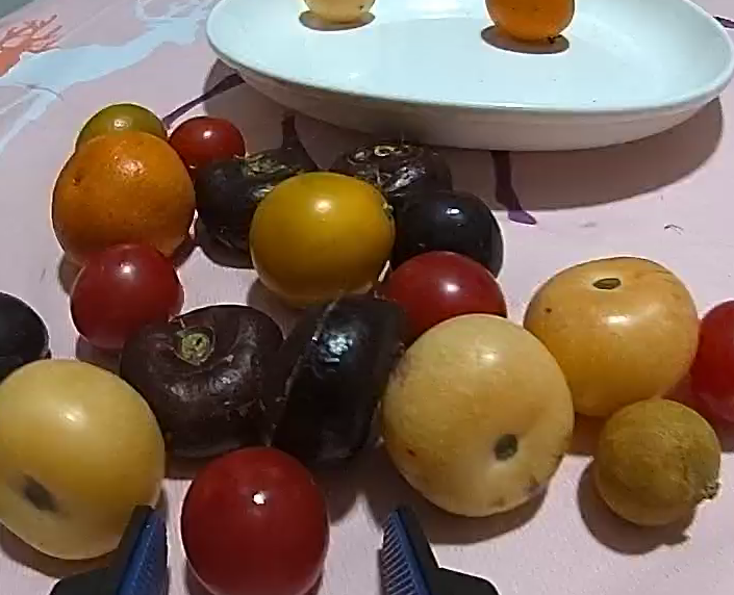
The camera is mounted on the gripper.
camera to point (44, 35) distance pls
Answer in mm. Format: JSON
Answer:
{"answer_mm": 409}
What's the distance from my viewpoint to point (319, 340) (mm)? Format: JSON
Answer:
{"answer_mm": 122}
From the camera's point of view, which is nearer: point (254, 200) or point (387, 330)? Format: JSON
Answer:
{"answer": "point (387, 330)"}
